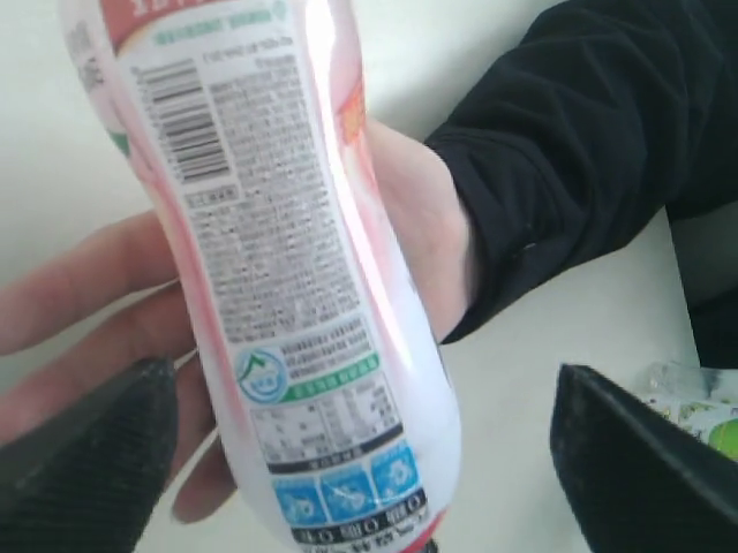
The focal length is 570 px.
Looking at this frame, should the TCP go left to align with the barcode located at (x=175, y=97)? Yes or no? -> yes
For the bottle located at (x=228, y=100), what's the left/right correction for the gripper? -> Just about 2.5 cm to the left.
State the up/down offset of the bottle located at (x=228, y=100) from the gripper's pointing line in the gripper's frame. -> Approximately 6.2 cm up.
In the end effector frame, what up/down move lines me up with the barcode located at (x=175, y=97)? -> About 6.2 cm up.
